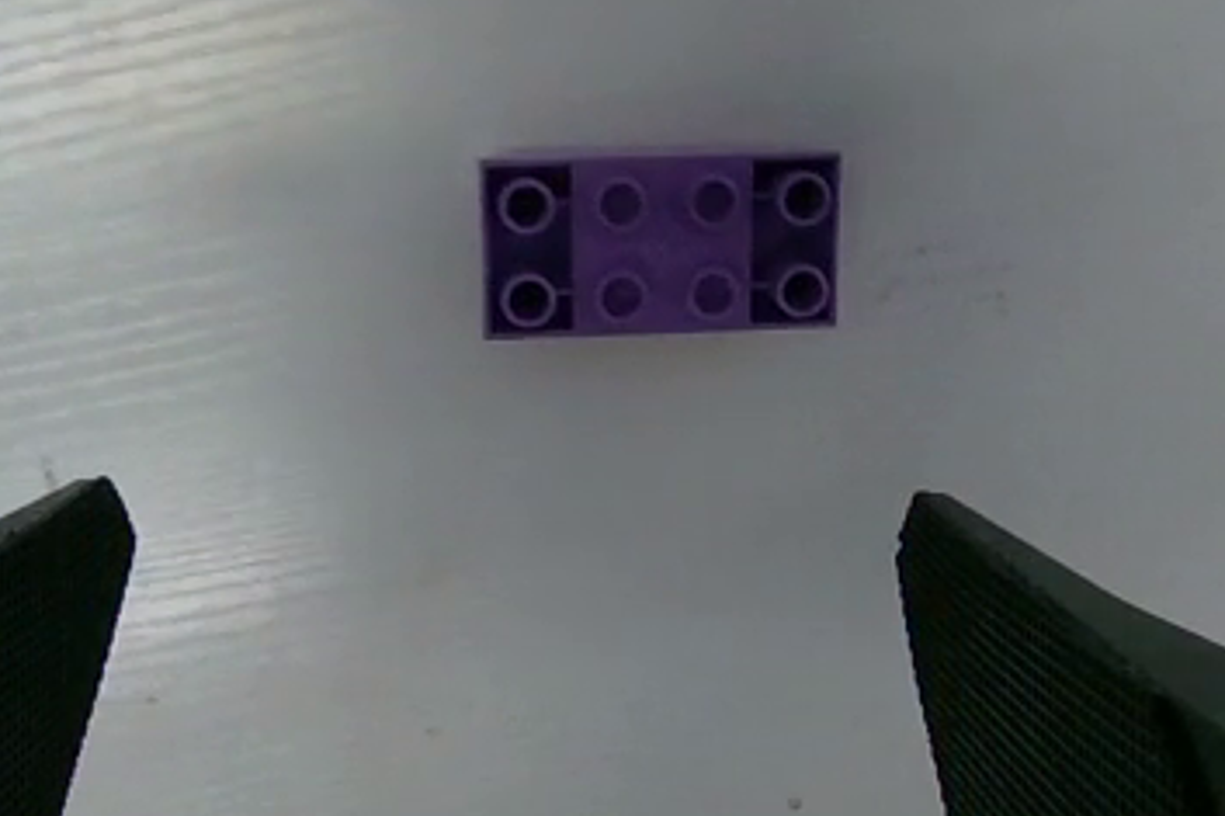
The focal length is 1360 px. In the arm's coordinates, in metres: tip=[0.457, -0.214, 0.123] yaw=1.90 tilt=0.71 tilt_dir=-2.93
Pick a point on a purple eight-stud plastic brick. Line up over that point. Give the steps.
Purple eight-stud plastic brick: at (602, 244)
Going straight down, the gripper lands at: (475, 344)
Gap right in the image ≈ 0.021 m
Gap up in the image ≈ 0.020 m
Image right, in the arm's axes = (cos(yaw), sin(yaw)) = (cos(1.90), sin(1.90)) = (-0.323, 0.946)
Image up, in the arm's axes = (-sin(yaw), cos(yaw)) = (-0.946, -0.323)
Move = gap right * image right + gap up * image up = 0.021 * (-0.323, 0.946) + 0.020 * (-0.946, -0.323) = (-0.026, 0.013) m
Target = tip + move = (0.457, -0.214) + (-0.026, 0.013) = (0.431, -0.201) m
Length of the move = sqrt((-0.026)^2 + 0.013^2) = 0.029 m
Lined up before the move (within 0.02 m)? 0.029 >= 0.02, so no
